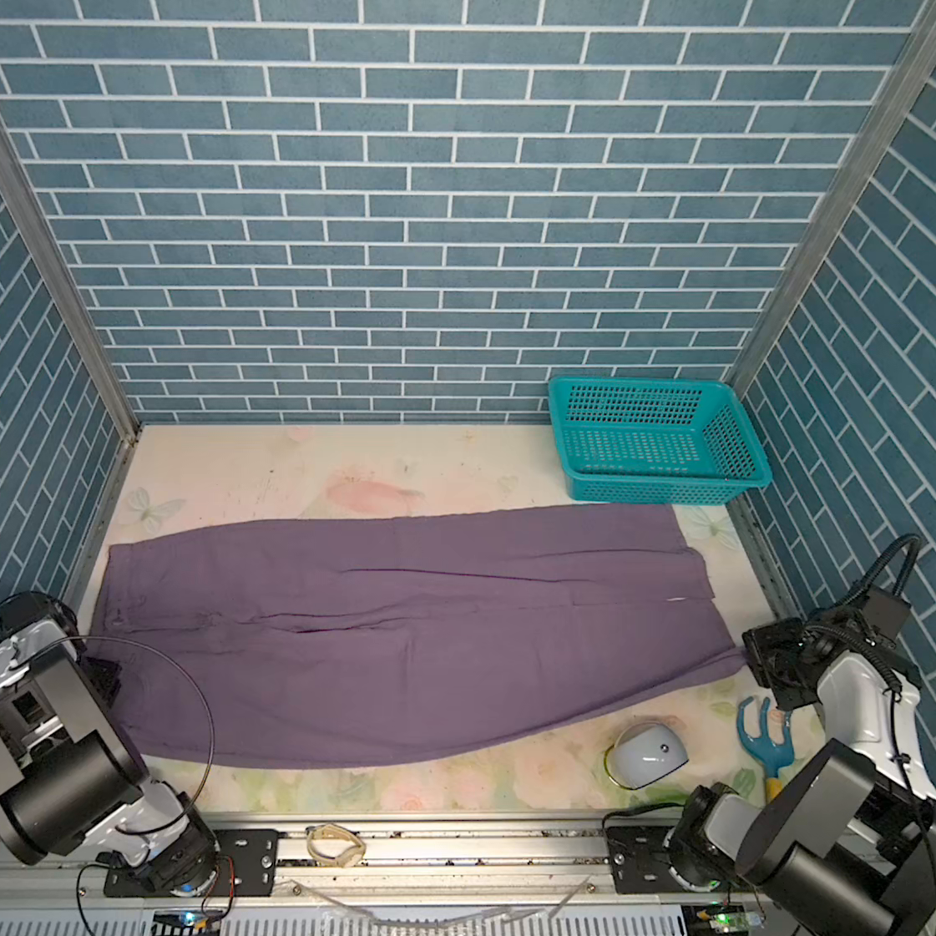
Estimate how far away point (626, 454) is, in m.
1.195
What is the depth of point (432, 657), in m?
0.921
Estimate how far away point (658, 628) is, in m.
0.998
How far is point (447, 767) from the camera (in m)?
0.825
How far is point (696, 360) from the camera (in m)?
1.149
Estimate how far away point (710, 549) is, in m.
1.055
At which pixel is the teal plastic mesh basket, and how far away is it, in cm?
(614, 440), 121.7 cm
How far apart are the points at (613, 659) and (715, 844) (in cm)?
30.5
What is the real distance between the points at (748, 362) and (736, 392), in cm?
6.1
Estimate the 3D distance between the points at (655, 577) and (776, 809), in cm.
57.0
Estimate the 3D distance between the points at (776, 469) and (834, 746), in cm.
74.2
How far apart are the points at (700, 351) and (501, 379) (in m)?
0.368
